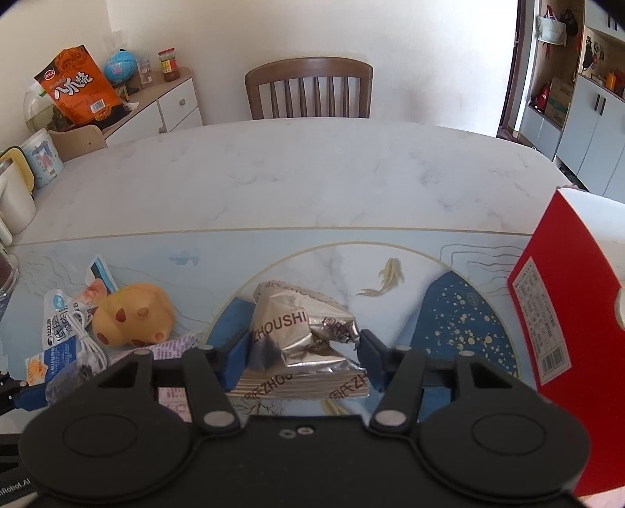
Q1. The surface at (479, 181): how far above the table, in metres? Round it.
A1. 0.00 m.

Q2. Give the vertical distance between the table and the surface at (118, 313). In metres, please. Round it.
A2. 0.04 m.

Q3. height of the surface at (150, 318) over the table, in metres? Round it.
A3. 0.04 m.

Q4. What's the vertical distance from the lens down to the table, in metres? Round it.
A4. 0.19 m.

